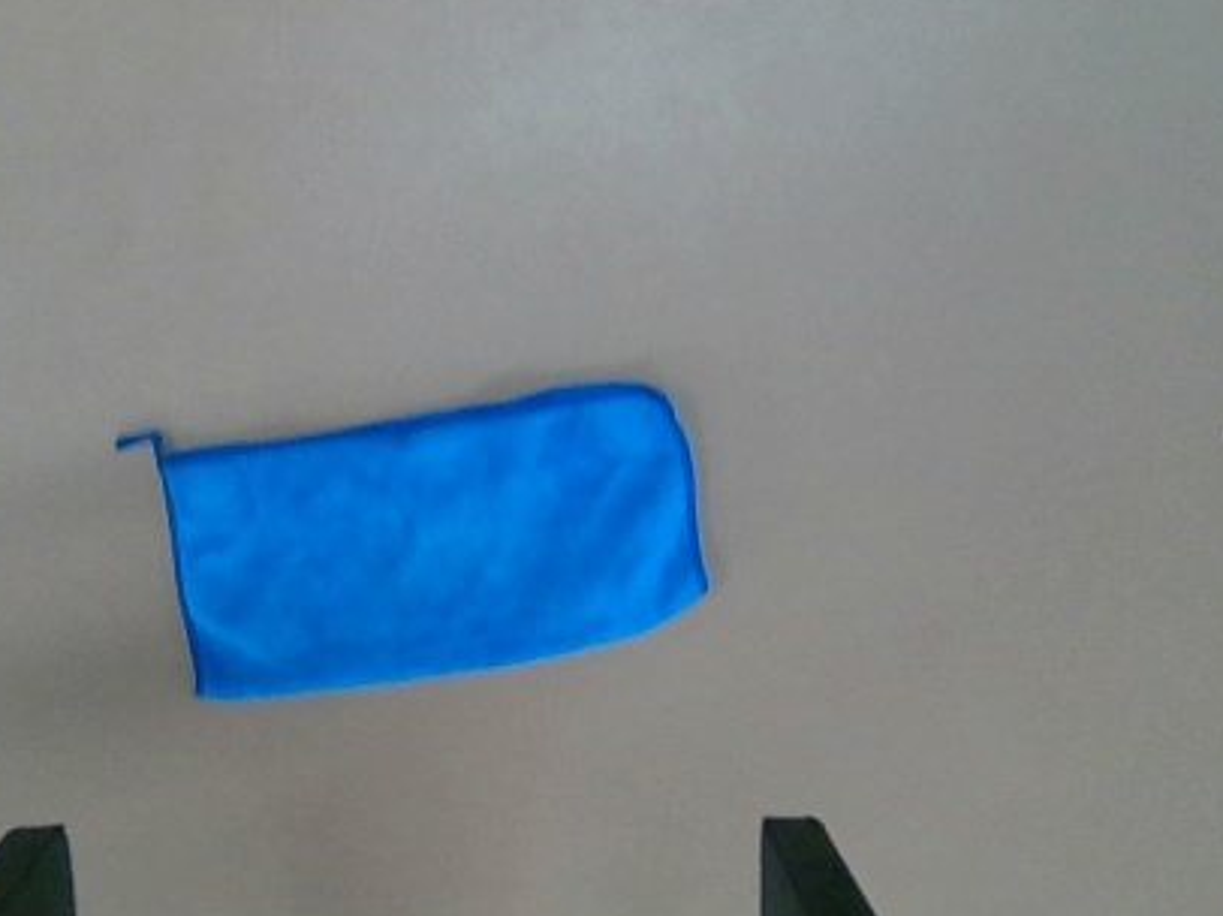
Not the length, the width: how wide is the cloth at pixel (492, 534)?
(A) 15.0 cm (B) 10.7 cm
A
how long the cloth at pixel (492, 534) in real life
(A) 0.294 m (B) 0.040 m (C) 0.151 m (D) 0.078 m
A
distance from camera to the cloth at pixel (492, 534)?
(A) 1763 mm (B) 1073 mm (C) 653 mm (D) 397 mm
C
